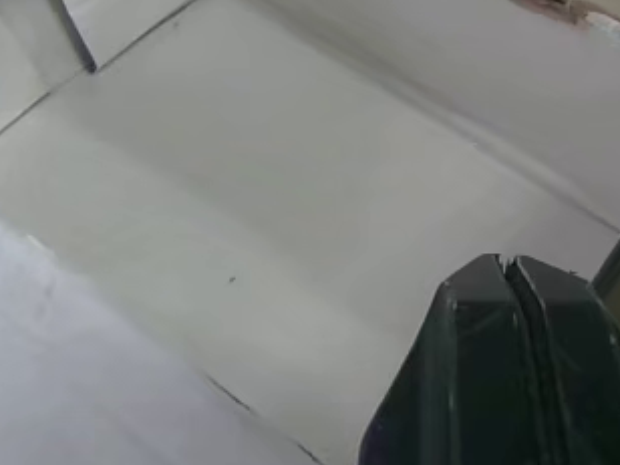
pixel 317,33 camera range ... 0.18 meters
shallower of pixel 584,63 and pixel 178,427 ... pixel 178,427
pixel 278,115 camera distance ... 0.17 meters
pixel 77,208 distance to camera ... 0.16 meters
